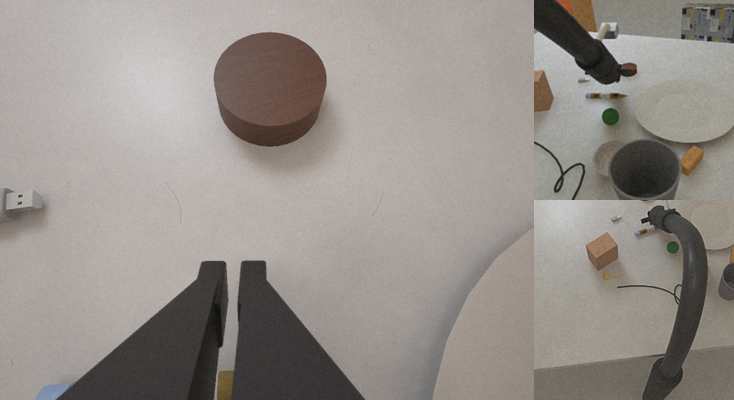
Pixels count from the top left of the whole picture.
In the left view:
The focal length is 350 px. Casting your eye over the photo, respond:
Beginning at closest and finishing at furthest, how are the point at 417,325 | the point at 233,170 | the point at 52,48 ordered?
1. the point at 417,325
2. the point at 233,170
3. the point at 52,48

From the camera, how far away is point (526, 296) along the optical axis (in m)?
0.145

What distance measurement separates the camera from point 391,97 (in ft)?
0.628

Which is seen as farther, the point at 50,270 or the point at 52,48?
the point at 52,48

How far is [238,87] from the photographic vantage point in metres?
0.168

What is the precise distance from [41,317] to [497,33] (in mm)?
284

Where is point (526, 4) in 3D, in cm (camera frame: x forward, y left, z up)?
(21.5, -15.9, 12.0)

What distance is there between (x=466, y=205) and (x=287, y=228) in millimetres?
89

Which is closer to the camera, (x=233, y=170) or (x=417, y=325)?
(x=417, y=325)

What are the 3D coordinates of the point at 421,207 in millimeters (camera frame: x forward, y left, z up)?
(171, -76, -3)

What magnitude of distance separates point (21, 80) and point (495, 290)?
254 mm

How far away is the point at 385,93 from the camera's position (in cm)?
19.3

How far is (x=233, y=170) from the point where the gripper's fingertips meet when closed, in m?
0.068

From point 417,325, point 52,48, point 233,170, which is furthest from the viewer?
point 52,48

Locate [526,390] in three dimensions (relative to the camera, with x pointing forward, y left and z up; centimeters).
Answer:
(13.8, -10.2, -7.5)

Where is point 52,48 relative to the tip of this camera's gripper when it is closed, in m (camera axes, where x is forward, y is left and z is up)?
(0.074, 0.111, 0.115)

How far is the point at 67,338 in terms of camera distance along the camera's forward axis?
0.149 metres

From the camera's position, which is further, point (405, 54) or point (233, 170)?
point (405, 54)

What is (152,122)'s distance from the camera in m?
0.184

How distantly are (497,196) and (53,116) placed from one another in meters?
0.231

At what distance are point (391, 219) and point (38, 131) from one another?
18.4 centimetres

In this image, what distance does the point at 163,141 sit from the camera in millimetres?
181

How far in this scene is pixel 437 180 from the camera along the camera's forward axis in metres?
0.176

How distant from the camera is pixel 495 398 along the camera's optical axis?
0.439ft

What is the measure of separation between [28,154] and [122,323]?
99 mm

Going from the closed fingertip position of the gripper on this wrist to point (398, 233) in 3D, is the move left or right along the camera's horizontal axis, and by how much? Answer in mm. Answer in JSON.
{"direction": "right", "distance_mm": 74}

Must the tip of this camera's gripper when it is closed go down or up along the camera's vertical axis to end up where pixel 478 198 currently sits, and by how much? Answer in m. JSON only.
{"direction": "up", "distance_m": 0.030}
